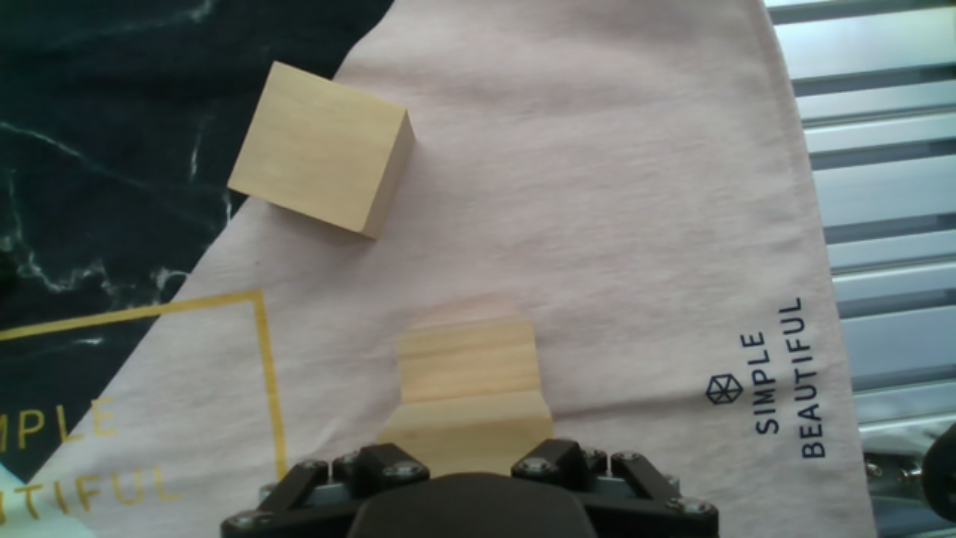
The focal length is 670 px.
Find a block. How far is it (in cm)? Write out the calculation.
Pixel: (330, 136)
Edges: (303, 213), (347, 87)
Apparent size = √((347 − 303)² + (213 − 87)²) = 133 px
Physical size ≈ 5.7 cm
Distance from the camera = focal length × physical size / apparent size = 670 × 5.7 / 133 = 28.7 cm
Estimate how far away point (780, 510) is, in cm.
34.7
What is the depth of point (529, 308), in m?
0.348
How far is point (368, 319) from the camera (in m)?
0.346
